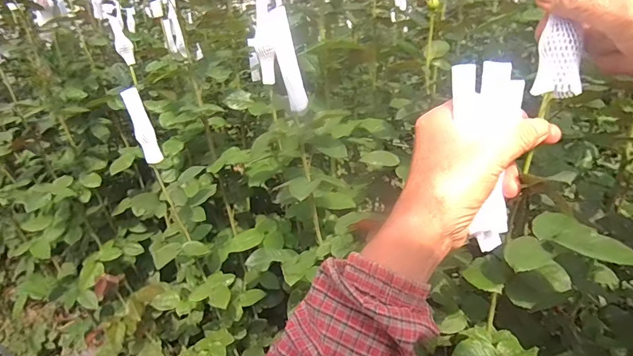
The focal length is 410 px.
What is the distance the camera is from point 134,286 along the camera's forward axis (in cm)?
106.0

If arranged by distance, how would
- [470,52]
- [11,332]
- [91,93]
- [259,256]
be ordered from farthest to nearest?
[11,332] → [91,93] → [470,52] → [259,256]

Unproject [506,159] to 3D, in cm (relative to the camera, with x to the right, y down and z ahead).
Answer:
(12.9, -1.3, 28.5)

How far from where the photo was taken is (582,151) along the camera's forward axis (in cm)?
50.3

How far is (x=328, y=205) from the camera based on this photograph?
0.574 meters

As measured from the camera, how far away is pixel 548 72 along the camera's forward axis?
0.295m

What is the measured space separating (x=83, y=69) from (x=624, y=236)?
107.1cm

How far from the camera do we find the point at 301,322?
0.304 m

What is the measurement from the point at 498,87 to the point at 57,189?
768 millimetres

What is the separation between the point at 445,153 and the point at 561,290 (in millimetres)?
198

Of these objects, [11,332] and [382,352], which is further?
[11,332]

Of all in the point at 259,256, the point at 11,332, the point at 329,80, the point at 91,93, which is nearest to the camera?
the point at 259,256

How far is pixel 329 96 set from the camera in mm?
663

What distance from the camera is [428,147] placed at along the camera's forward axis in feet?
0.989

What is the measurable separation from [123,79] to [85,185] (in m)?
0.237

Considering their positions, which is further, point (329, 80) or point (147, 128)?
point (329, 80)

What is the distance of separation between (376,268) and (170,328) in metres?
1.011

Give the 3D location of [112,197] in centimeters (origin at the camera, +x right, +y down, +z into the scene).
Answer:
(-51.3, 4.9, 101.5)

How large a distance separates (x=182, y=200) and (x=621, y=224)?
52.0cm

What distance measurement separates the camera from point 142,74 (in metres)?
0.823

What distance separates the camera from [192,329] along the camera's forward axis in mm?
1042

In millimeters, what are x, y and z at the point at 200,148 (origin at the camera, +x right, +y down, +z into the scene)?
(-246, -63, 859)

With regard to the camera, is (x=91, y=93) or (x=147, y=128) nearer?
(x=147, y=128)
